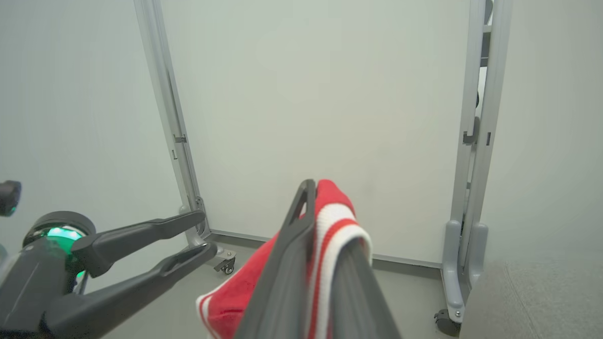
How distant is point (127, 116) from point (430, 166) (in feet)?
2.96

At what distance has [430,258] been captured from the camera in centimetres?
76.5

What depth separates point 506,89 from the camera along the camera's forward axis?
1.857 feet

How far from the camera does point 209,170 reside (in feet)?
3.27

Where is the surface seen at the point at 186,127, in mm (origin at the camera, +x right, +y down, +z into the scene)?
(-451, -164, 976)

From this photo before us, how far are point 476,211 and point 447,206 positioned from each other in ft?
0.24

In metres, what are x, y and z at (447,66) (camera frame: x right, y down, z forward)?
(0.368, -0.260, 0.603)

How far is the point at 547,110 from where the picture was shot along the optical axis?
0.55 metres

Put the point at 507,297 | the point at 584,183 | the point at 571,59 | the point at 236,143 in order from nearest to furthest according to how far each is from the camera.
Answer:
the point at 507,297
the point at 571,59
the point at 584,183
the point at 236,143

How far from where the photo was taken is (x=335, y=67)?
2.312 ft

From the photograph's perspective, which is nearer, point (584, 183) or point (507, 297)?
point (507, 297)

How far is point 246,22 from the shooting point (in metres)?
0.76

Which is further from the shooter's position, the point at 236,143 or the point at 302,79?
the point at 236,143

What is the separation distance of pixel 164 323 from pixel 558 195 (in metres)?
1.15

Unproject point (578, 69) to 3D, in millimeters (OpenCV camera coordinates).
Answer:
(616, -222, 501)

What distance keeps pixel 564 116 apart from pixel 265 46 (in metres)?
0.80

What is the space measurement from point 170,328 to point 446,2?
1148 mm

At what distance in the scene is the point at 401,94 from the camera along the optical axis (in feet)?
2.17

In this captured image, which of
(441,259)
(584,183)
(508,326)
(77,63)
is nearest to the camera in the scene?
(508,326)

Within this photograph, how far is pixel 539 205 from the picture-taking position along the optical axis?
1.988 ft

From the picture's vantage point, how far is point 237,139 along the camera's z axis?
0.91m

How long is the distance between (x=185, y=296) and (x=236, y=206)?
351 mm

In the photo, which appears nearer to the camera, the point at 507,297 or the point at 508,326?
the point at 508,326
